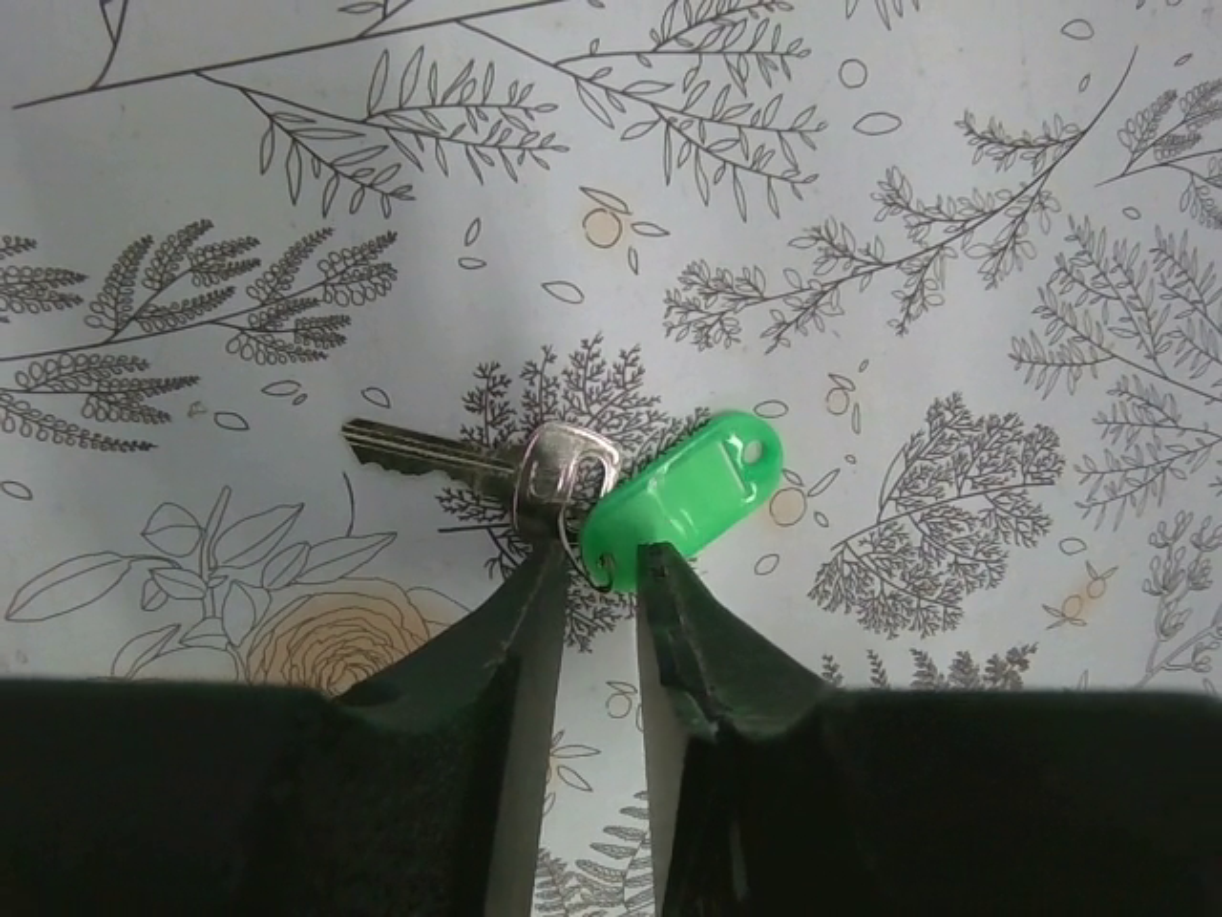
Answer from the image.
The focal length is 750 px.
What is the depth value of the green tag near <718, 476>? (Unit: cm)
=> ~15.4 cm
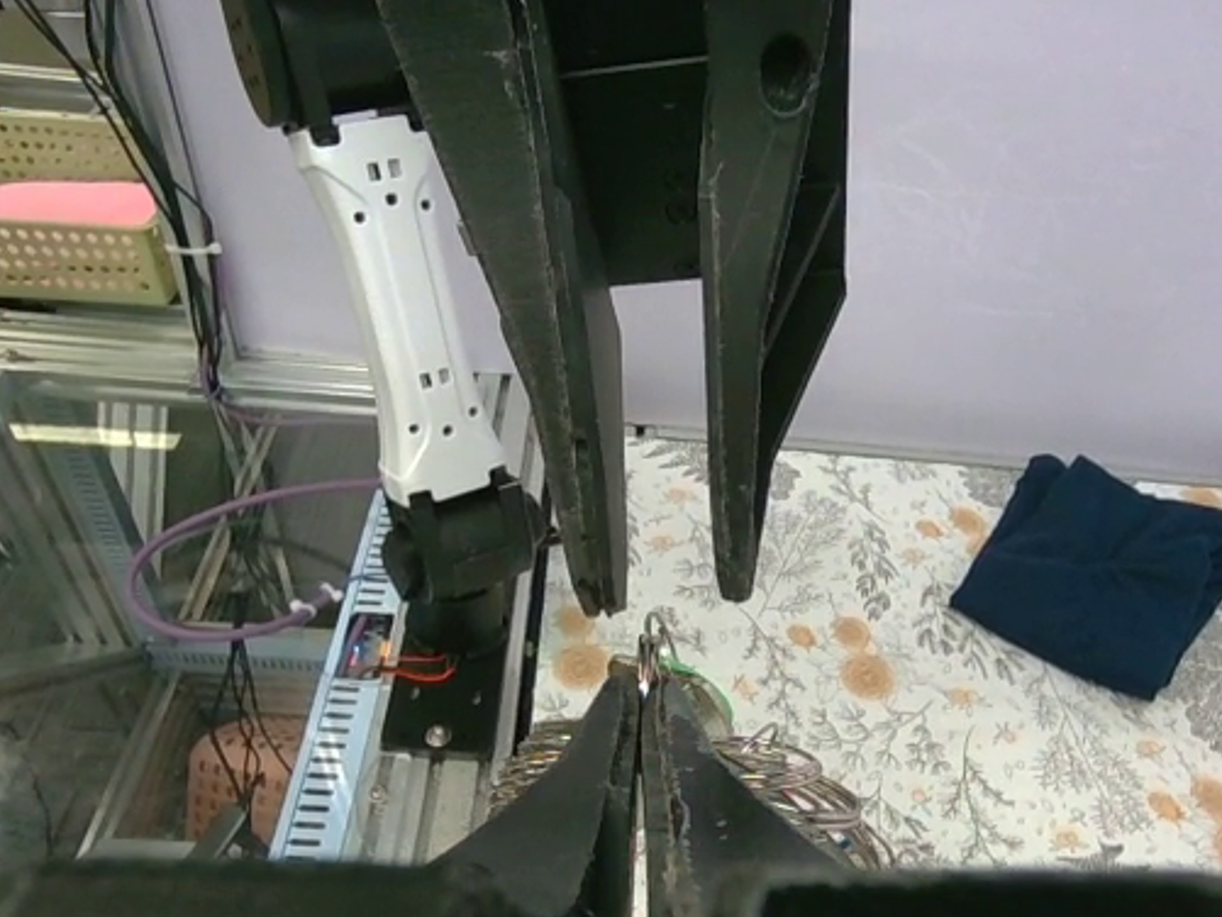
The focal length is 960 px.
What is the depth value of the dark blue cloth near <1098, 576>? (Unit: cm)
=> ~71.8 cm
